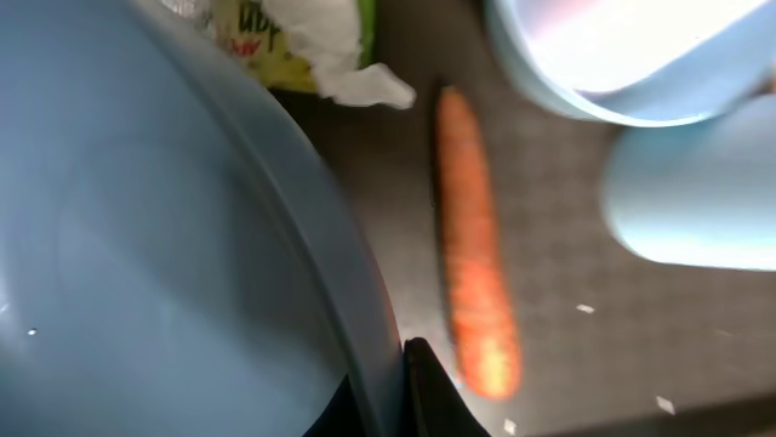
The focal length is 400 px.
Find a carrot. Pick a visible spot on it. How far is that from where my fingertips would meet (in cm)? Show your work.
Where the fingertips would meet: pixel (387, 359), depth ~ 9.5 cm
Carrot: pixel (472, 291), depth ~ 16.1 cm
Ahead = object depth - fingertip depth = 16.1 - 9.5 = 6.6 cm
Right of the fingertips ~ 3.4 cm
Down from the fingertips ~ -0.4 cm
Straight-line distance = sqrt(ahead**2 + right**2 + down**2) = sqrt(6.6**2 + 3.4**2 + (-0.4)**2) = 7.4 cm
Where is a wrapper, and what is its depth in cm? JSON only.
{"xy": [303, 44], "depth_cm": 16.1}
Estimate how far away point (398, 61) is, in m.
0.177
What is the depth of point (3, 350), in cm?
14.1
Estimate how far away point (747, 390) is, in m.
0.201
